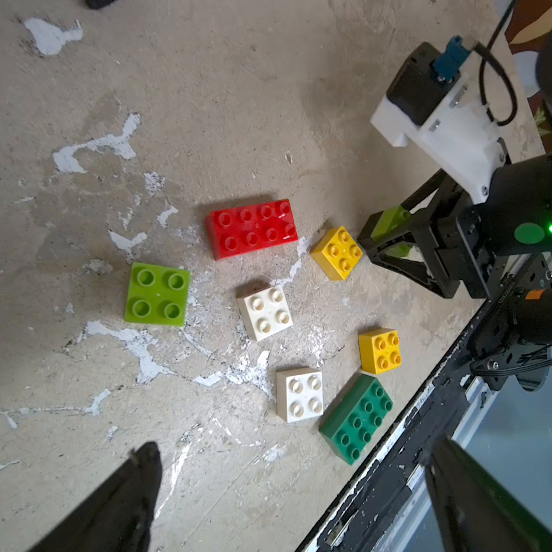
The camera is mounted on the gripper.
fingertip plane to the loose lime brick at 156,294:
9.6 centimetres
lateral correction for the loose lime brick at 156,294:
left
